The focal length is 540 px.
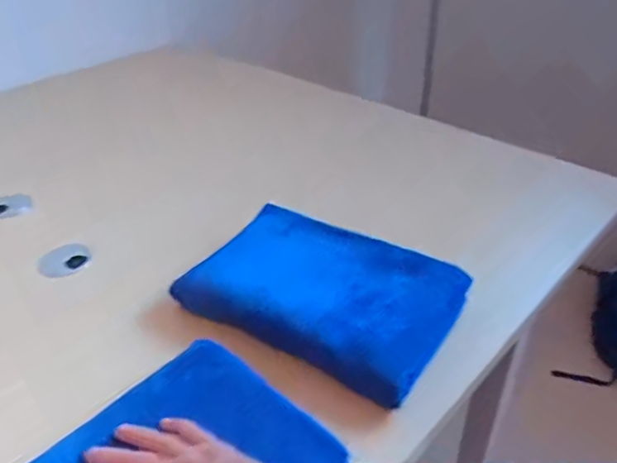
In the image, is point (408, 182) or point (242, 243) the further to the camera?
point (408, 182)

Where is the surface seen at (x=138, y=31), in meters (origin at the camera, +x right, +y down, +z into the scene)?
(-0.610, -0.717, 1.956)

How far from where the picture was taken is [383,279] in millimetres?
634

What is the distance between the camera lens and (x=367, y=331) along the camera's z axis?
562 mm

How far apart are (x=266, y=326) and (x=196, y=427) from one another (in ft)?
0.483

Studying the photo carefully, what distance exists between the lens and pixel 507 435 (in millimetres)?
1179

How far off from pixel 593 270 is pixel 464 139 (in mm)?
1256

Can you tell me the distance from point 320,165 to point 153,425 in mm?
977

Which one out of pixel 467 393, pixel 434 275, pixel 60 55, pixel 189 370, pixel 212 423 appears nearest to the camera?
pixel 212 423

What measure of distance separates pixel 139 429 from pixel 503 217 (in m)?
0.848

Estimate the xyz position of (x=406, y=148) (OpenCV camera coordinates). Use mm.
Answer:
(205, -174, 1138)

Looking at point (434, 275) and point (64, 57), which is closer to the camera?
point (434, 275)

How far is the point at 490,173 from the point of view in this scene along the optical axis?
107.4 centimetres

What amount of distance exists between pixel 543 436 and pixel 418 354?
31.68 inches

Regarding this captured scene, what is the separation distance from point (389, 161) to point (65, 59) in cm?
135.1

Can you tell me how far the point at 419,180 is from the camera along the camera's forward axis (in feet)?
3.755

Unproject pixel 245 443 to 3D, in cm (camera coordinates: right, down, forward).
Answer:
(-5.3, 17.8, 45.7)

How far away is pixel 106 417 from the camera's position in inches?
18.95

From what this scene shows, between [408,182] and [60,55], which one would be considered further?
[60,55]

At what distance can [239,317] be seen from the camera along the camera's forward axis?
0.599 meters

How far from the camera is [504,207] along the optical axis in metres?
1.089

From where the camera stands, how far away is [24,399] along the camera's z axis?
64.5cm

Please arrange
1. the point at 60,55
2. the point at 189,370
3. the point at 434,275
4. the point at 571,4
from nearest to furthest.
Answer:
the point at 571,4, the point at 189,370, the point at 434,275, the point at 60,55
